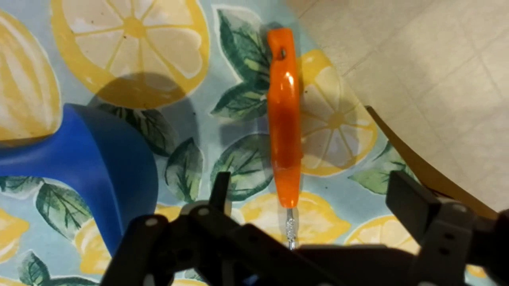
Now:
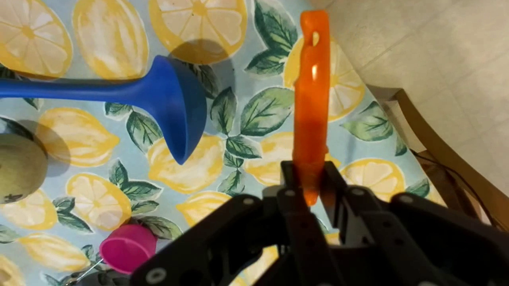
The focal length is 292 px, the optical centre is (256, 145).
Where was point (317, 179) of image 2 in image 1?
moved
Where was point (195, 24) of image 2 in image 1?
[130, 51]
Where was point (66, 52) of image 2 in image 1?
out of view
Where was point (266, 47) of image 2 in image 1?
[240, 80]
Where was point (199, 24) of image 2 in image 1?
[136, 51]
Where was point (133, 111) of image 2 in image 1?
[45, 183]
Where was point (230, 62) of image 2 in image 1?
[188, 103]
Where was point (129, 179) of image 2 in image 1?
[52, 276]
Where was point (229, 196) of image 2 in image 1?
[201, 282]
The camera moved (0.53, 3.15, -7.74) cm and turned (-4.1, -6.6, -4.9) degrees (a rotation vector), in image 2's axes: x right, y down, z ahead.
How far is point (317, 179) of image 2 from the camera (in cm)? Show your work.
In image 1: it moved, so can't triangulate
Depth by eye ≈ 15.8 cm
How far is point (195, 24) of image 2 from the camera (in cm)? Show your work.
In image 1: (130, 51)
Lens distortion: small
Corrected for the turn = (130, 51) rotated by (4.1, 6.6, 4.9) degrees = (174, 23)
Parallax in x = 174 − 195 = -21 px
Pixels from centre = 174 − 256 = -82 px
Depth = (focal length × move right − pixels from centre × move ahead) ÷ parallax = (292 × 0.53 − (-82) × (-7.74)) ÷ (-21) = (154.76 − 634.68) ÷ (-21) = -479.92 ÷ (-21) = 22.9 cm
